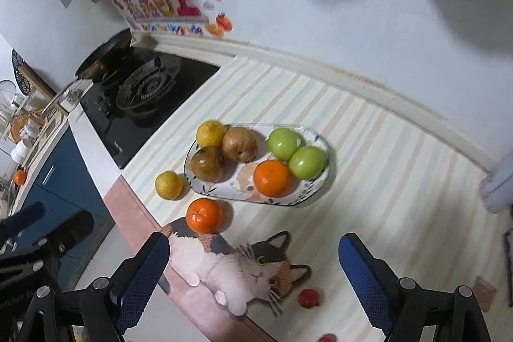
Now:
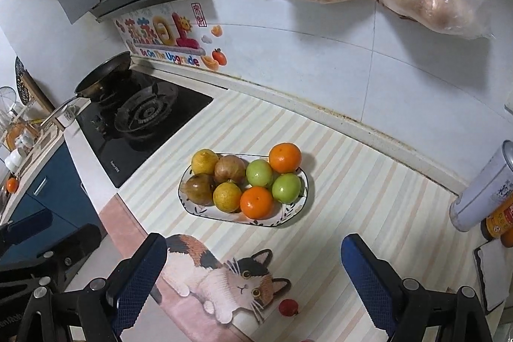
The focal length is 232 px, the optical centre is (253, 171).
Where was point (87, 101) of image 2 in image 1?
[90, 83]
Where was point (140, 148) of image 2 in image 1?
[144, 125]
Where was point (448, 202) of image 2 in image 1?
[478, 179]
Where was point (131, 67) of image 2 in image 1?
[133, 44]
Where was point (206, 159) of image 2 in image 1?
[212, 130]
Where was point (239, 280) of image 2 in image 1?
[254, 267]
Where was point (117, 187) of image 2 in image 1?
[121, 168]
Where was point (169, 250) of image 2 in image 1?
[177, 235]
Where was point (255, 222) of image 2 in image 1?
[270, 201]
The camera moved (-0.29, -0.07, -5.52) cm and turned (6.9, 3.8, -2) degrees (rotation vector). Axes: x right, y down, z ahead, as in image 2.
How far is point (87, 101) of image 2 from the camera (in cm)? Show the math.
Match in image 1: (90, 83)
Lens distortion: too large to triangulate
Depth ≈ 98.7 cm
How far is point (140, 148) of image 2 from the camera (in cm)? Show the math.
Match in image 1: (144, 125)
Lens distortion: too large to triangulate
Depth ≈ 64.4 cm
